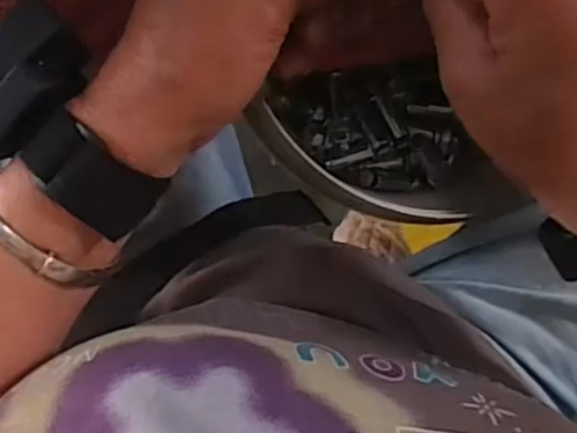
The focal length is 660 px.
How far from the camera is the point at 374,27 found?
1.063ft

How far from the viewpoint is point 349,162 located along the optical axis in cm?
49.6

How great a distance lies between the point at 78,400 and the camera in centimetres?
20.6

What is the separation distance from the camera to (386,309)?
1.074 feet

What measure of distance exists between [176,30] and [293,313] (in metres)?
0.127

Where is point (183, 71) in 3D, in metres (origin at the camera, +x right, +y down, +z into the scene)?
(-0.035, -0.049, 0.216)

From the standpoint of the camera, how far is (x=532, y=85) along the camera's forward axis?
218 millimetres

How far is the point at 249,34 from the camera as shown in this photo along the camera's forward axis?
22.4 cm

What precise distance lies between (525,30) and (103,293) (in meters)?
0.224

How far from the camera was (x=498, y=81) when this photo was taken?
223 mm

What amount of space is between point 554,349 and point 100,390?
0.907 ft

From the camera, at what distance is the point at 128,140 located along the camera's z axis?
0.730ft

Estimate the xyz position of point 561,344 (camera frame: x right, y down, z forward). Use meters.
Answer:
(0.151, 0.069, 0.392)

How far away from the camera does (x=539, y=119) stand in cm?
22.3

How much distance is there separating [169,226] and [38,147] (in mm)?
141

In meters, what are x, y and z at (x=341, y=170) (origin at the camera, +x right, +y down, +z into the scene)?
(0.039, -0.036, 0.494)
